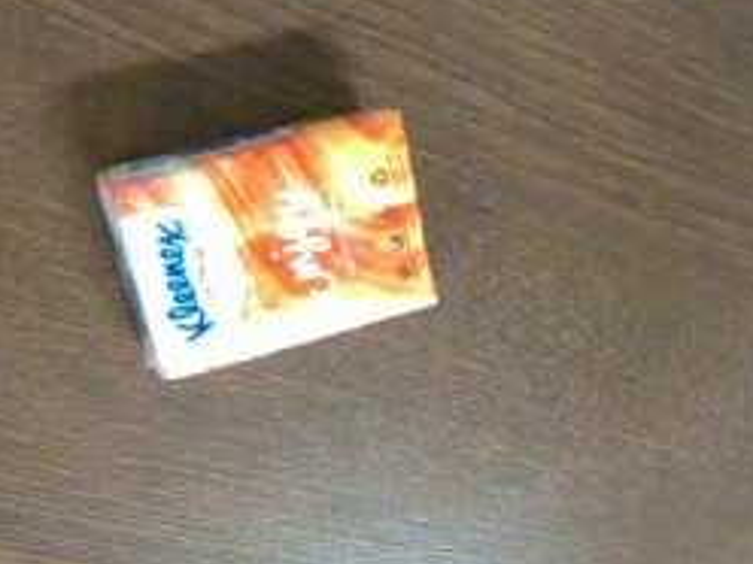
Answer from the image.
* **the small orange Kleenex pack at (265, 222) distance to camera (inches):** 9
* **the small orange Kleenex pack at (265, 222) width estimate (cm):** 5
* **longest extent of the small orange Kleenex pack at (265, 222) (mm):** 74
